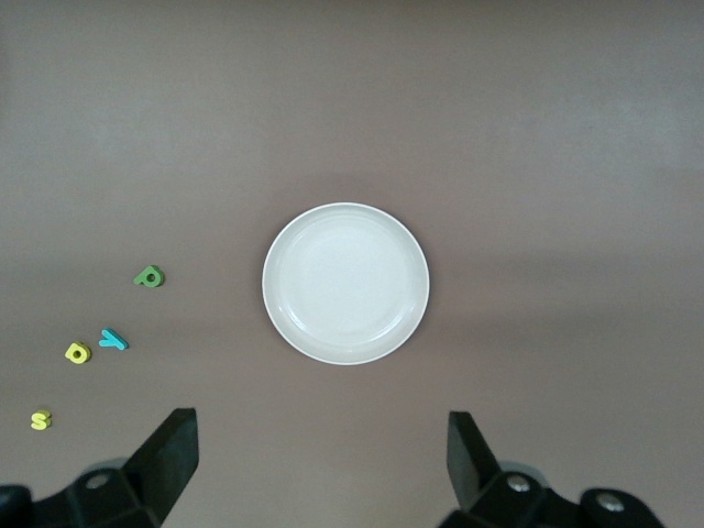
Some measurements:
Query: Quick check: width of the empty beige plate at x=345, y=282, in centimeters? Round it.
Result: Roughly 20 cm.
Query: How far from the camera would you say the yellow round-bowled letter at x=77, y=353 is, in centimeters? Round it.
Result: Roughly 55 cm.
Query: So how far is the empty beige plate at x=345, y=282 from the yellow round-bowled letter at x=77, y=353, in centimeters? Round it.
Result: Roughly 36 cm.
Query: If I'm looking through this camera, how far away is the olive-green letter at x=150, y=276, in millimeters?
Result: Roughly 532 mm.
